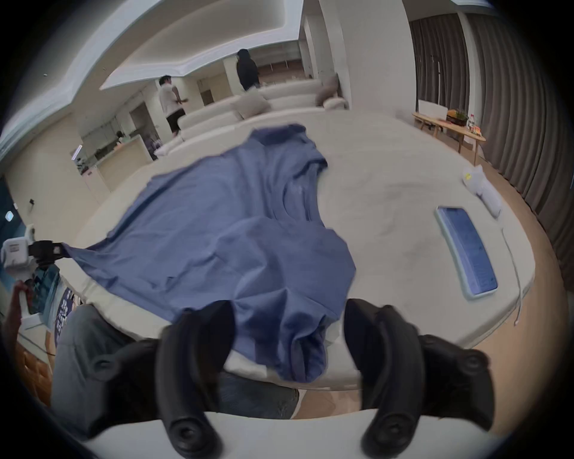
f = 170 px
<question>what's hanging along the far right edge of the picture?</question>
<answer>dark grey curtains</answer>
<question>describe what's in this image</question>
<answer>A fisheye view over a pale padded surface with a rumpled blue garment spread on it and a phone to its right, dark gripper fingers at the bottom edge, and people, a sofa and curtains in the room behind.</answer>
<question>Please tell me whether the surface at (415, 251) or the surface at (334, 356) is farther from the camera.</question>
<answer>surface at (415, 251)</answer>
